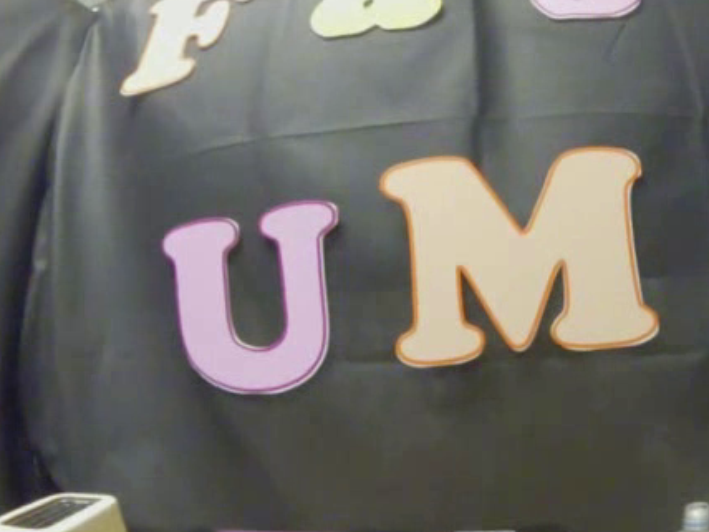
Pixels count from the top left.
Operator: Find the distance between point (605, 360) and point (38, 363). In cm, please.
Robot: 95.8 centimeters.
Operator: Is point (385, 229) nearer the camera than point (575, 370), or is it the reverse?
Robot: Point (575, 370).
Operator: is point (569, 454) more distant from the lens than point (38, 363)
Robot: No.
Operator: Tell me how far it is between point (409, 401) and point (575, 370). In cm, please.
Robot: 22.5 centimeters.
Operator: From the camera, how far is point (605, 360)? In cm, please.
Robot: 63.7 centimeters.
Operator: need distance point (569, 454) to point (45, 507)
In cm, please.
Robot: 72.0 centimeters.
